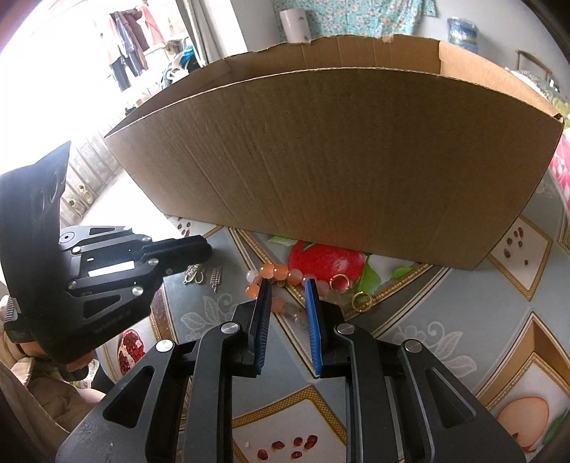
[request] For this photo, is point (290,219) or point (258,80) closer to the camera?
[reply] point (258,80)
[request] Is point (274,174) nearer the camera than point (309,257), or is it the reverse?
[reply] point (274,174)
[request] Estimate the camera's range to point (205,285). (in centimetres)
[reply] 15.4
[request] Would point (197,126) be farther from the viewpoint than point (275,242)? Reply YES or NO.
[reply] NO
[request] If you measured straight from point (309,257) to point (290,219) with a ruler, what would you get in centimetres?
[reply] 3.1
